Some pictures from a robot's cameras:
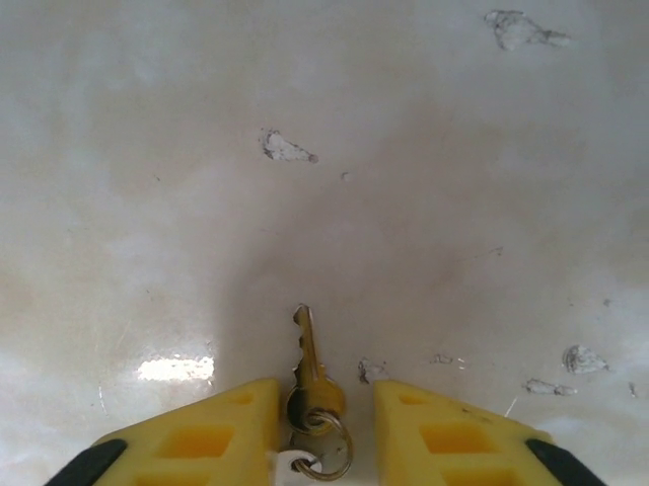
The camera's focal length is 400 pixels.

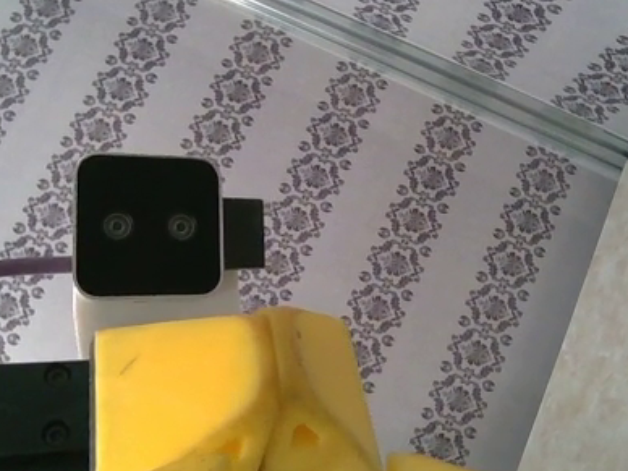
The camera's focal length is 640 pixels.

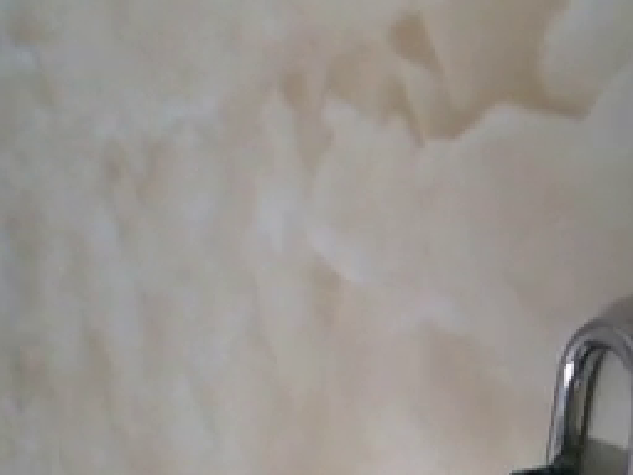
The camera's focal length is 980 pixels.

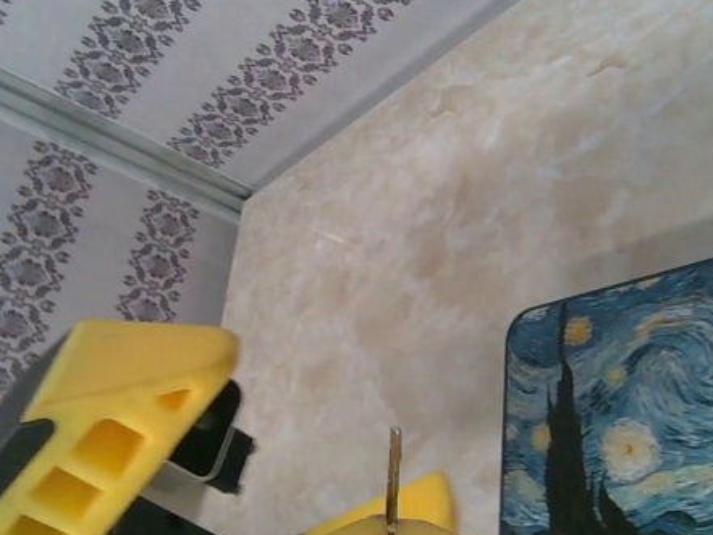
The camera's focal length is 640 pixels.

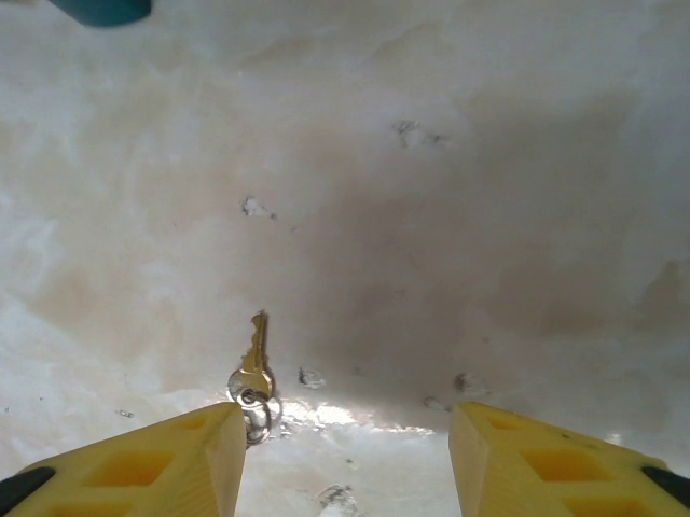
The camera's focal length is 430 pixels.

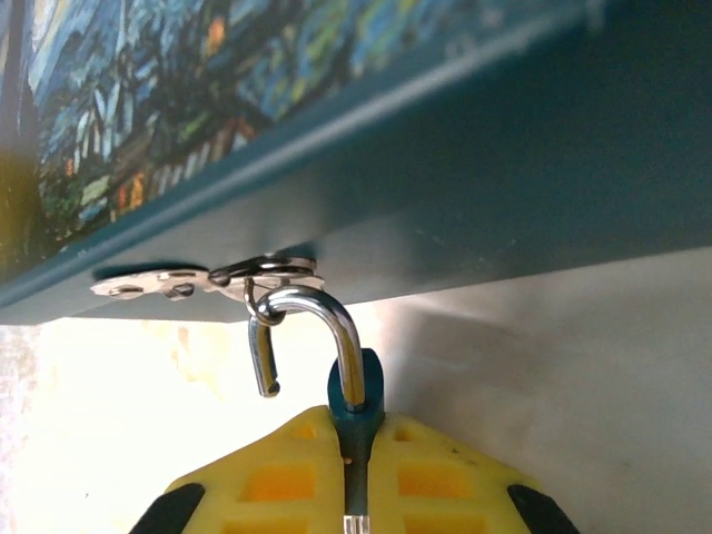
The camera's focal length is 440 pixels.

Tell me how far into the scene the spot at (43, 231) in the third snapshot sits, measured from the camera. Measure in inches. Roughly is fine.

13 inches

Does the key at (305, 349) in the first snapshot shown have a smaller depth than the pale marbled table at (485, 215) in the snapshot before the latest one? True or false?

true

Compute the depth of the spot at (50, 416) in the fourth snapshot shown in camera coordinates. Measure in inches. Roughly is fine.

5 inches

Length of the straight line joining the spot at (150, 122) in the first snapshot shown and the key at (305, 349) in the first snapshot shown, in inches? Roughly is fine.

2 inches

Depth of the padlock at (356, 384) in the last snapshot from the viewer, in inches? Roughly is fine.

3 inches

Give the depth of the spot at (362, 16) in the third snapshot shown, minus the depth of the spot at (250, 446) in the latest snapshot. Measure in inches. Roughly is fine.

4 inches

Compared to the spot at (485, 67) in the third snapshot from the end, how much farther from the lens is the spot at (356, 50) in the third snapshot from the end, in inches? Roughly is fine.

5 inches

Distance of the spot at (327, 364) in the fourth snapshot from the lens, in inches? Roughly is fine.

21 inches

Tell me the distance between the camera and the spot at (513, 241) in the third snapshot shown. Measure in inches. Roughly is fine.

5 inches

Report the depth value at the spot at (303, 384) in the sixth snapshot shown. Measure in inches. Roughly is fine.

5 inches

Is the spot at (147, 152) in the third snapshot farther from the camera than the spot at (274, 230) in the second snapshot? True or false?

false

